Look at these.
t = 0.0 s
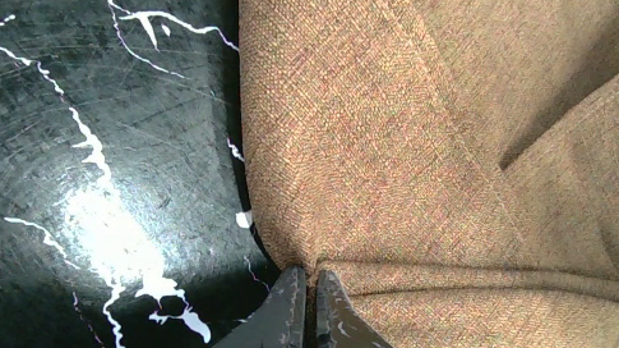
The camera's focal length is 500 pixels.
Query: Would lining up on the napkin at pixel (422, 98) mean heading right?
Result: yes
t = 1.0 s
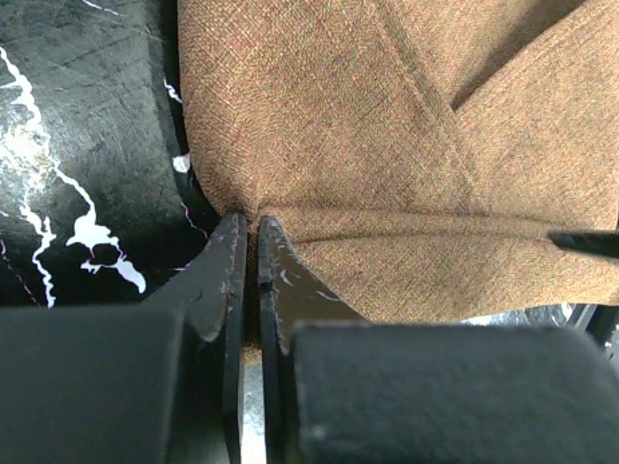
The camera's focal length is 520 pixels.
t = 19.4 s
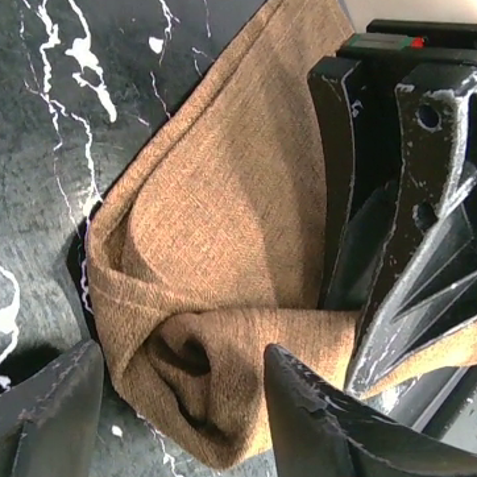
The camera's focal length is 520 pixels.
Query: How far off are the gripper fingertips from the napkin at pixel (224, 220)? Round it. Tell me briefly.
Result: Approximately 7 cm.
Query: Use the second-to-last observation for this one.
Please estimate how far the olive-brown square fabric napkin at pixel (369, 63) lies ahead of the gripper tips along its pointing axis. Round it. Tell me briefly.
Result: It's 5 cm.
